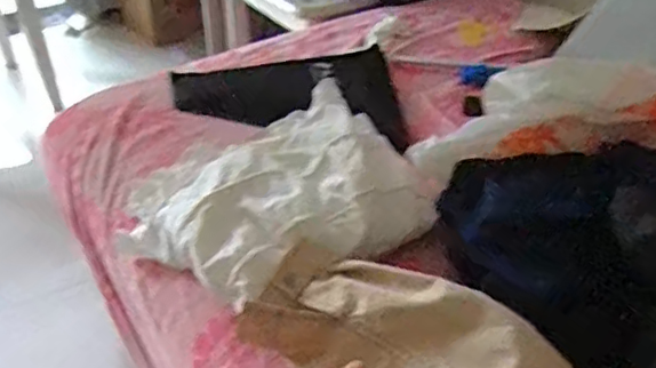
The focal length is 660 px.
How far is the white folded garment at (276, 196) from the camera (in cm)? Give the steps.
Endpoints: (119, 251), (368, 115)
Actual size ≈ 30.9 cm
Apparent size = sqrt((368 - 119)^2 + (251 - 115)^2) = 284 px
Distance = focal length * actual size / apparent size = 660 * 30.9 / 284 = 71.8 cm
